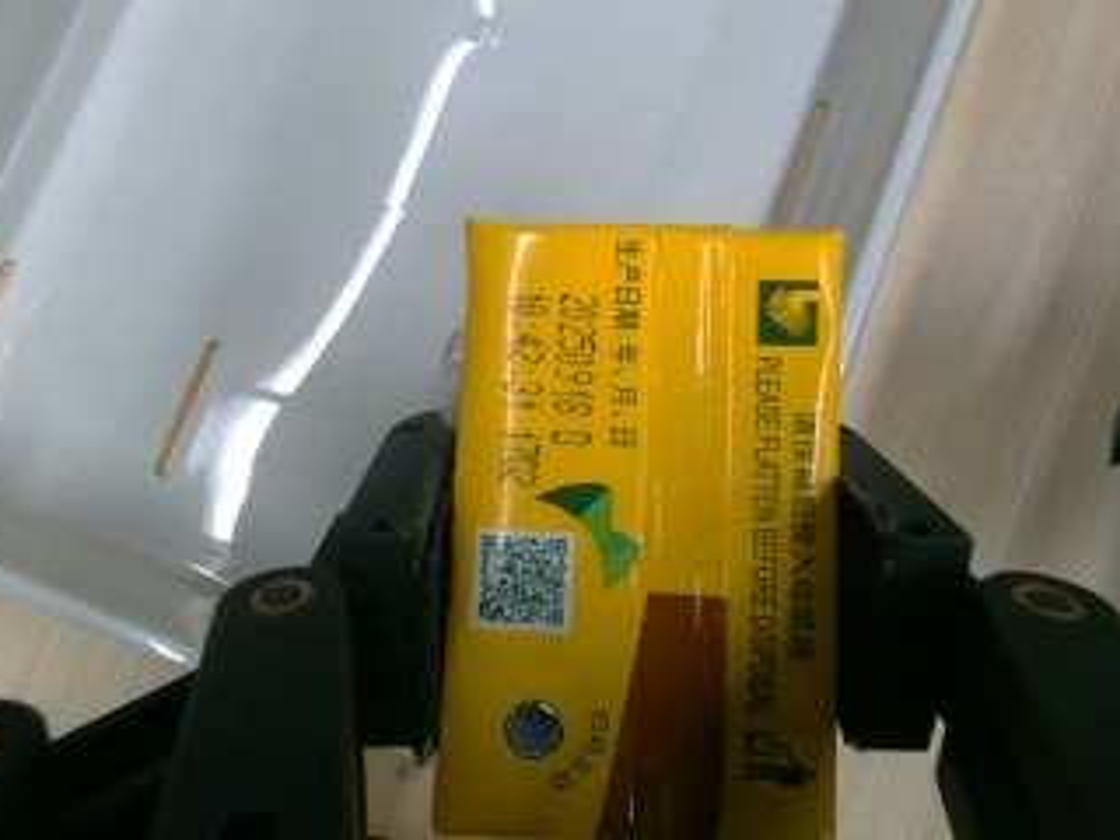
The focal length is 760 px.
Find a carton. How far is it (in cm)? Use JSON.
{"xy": [649, 435], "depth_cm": 8.0}
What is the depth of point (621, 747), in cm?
7.8
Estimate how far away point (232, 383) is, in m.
0.186
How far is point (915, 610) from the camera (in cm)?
7.4
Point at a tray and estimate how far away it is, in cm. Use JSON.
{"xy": [159, 211], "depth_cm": 18.9}
